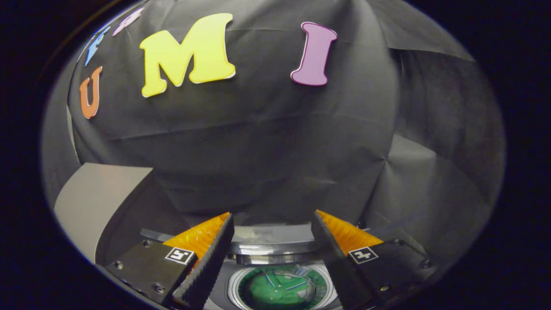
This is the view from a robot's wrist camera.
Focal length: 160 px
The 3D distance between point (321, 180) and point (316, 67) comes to 53.2 centimetres.
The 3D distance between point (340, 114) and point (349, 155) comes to 19.1 centimetres.
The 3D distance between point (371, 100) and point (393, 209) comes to 48.9 centimetres.
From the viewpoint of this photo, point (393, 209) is 45.7 centimetres away.
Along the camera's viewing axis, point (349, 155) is 57.9 centimetres out.
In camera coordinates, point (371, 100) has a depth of 44.7 centimetres.
